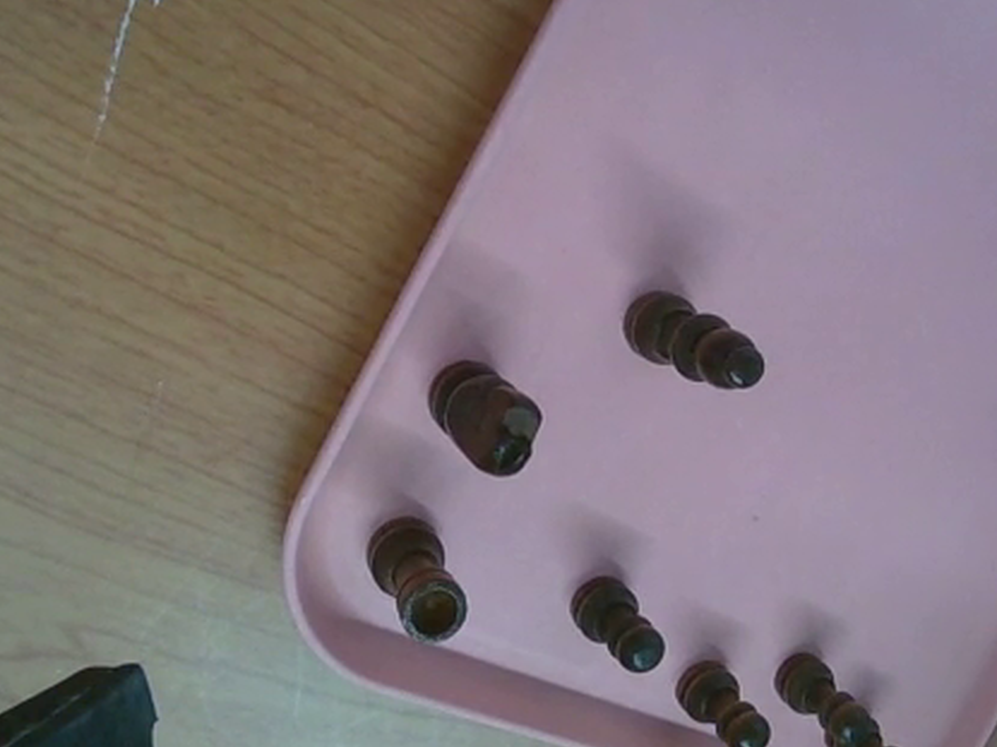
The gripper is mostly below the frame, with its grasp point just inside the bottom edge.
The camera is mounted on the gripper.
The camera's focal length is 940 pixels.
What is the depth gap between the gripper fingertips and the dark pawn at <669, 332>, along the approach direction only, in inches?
4.7 inches.
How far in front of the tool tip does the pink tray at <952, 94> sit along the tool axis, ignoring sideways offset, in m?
0.177 meters.
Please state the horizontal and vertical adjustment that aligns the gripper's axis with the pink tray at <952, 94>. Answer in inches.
3.6 inches right, 1.5 inches up.
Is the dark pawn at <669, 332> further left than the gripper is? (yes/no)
No.
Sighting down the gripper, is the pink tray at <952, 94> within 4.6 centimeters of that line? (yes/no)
No.
